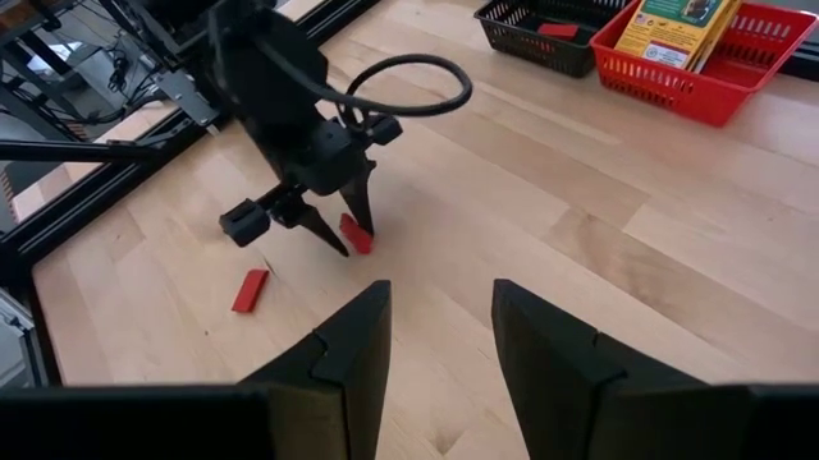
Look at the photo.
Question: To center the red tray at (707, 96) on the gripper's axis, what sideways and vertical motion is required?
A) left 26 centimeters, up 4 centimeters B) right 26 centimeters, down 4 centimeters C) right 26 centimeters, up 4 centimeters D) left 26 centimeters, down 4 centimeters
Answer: C

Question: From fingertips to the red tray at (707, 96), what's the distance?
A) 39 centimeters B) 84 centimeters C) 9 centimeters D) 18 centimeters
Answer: A

